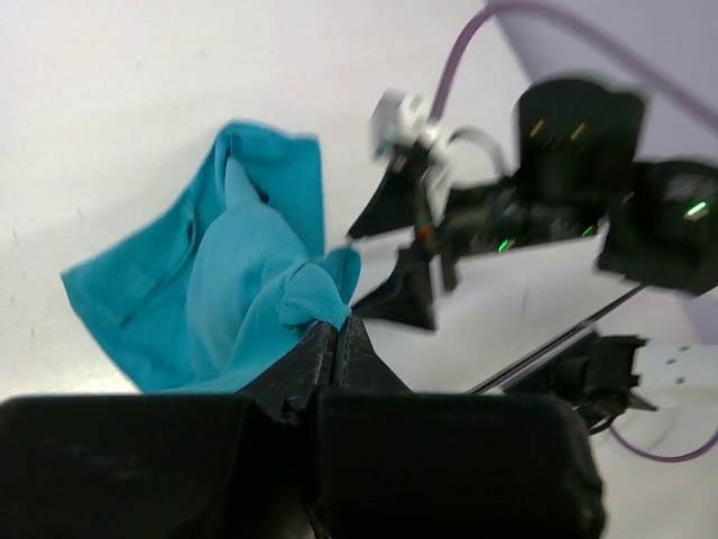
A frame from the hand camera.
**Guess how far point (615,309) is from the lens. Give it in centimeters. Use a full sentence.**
The estimated depth of point (615,309) from the camera is 69.8 cm.

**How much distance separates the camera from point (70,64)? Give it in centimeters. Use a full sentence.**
The camera depth at point (70,64) is 52.3 cm.

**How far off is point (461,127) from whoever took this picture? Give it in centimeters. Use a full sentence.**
From the viewpoint of this photo, point (461,127) is 69.5 cm away.

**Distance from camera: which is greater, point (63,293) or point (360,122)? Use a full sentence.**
Of point (63,293) and point (360,122), the more remote from the camera is point (360,122).

